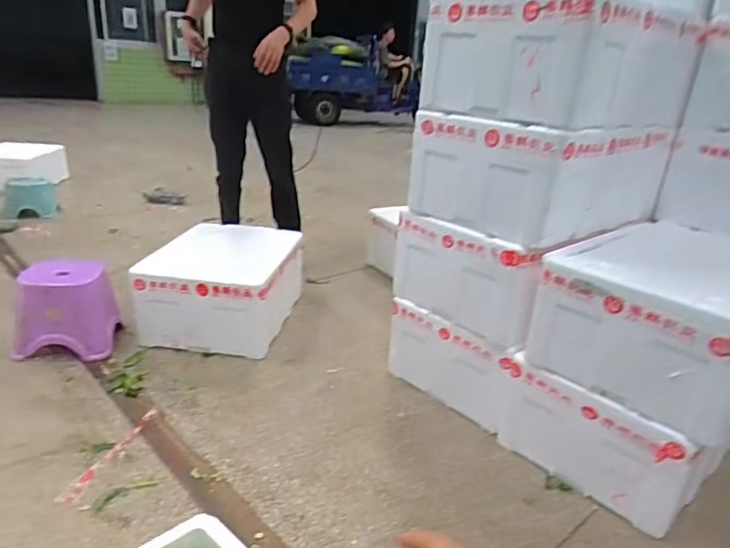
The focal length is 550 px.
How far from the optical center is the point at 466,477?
51.70 inches

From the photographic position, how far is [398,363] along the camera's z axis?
5.449 ft

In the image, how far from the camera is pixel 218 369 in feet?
5.39

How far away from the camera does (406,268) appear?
61.66 inches

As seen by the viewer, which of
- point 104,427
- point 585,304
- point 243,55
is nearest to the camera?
point 585,304

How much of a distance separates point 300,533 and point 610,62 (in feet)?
3.91

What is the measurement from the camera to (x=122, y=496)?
113.8cm

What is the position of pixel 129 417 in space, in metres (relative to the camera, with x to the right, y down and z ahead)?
(-0.610, 0.373, 1.390)

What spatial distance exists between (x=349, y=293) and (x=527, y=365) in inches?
48.23

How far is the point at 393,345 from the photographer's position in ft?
5.49

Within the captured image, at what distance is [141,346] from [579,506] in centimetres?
134.9

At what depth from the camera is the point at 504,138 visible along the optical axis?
4.146 ft

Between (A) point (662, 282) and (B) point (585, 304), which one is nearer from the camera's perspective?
(B) point (585, 304)

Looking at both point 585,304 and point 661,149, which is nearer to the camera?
point 585,304

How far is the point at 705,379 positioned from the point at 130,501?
1179 mm

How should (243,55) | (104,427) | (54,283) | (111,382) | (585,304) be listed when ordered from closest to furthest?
(585,304) → (104,427) → (111,382) → (54,283) → (243,55)

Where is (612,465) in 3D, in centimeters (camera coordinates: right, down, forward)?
(54.3, 42.1, 117.9)

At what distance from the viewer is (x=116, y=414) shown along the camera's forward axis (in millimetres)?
1399

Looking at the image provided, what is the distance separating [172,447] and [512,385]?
2.772 feet

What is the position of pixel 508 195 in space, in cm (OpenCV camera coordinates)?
(33.1, -18.0, 127.6)

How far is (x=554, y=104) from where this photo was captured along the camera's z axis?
1172 mm

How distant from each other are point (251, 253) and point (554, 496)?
127.1 cm

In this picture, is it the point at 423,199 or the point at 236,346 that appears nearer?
the point at 423,199
